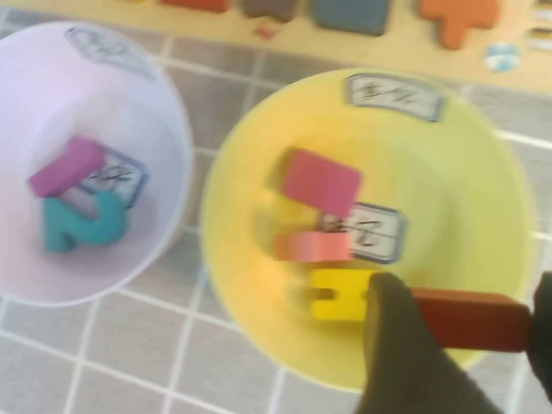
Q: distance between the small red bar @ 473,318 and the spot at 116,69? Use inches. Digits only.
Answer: 7.8
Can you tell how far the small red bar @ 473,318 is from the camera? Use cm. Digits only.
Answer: 12.1
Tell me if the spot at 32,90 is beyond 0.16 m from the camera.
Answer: yes
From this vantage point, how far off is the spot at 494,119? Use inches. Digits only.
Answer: 9.2
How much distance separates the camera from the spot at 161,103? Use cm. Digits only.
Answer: 25.0
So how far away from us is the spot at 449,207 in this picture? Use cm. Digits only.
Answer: 22.8
